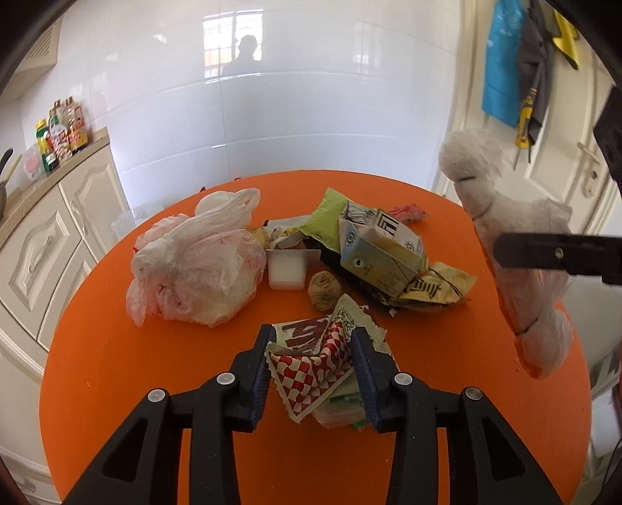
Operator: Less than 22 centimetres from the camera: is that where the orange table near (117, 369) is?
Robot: Yes.
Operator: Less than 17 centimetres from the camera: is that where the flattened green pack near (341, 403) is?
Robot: Yes.
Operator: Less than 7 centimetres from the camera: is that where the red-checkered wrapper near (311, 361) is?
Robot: No.
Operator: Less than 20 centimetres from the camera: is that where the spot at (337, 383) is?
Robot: Yes.
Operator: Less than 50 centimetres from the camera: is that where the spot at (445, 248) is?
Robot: Yes.
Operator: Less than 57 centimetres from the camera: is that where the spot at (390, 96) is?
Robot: No.
